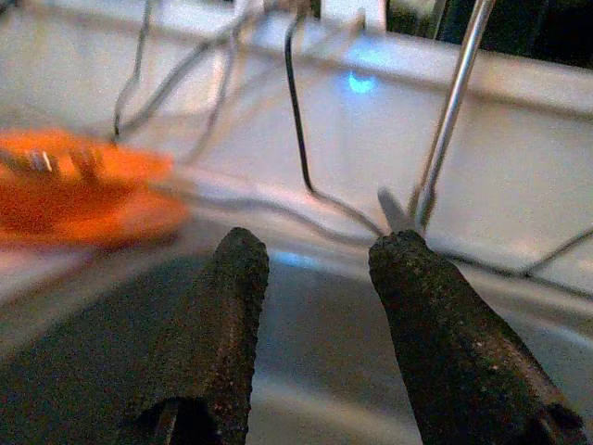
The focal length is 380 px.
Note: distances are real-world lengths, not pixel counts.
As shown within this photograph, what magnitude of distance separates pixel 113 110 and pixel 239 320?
49.6 centimetres

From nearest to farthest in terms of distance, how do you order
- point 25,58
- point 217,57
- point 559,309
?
point 559,309
point 217,57
point 25,58

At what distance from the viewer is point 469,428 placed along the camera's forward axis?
2.37 inches

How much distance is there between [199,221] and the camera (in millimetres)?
419

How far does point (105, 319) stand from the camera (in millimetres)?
268

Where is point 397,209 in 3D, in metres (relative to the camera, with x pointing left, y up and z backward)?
(-0.100, 0.009, -0.367)

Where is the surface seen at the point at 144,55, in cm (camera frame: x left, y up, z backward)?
(18.7, 20.2, -45.3)

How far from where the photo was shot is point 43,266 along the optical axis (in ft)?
0.873

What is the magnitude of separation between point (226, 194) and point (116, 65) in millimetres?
213

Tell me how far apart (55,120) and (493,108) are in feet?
1.814

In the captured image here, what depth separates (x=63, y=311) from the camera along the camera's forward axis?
0.230 meters

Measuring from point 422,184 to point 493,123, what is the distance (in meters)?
0.115

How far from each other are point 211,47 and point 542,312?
0.458m

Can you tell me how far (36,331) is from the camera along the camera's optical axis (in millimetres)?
211

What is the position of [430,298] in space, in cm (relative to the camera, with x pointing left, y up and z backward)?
(-2.7, -1.6, -7.4)

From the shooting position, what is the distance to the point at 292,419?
1.287 feet

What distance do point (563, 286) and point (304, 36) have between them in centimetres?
41.0

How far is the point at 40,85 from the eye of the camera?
0.499 meters

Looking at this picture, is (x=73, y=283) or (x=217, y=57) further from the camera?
(x=217, y=57)

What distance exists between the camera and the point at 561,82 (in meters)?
0.372

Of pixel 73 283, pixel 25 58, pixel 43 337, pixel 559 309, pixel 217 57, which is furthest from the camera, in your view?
pixel 25 58

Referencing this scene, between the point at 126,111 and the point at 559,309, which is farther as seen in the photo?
the point at 126,111

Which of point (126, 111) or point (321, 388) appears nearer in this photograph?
point (321, 388)
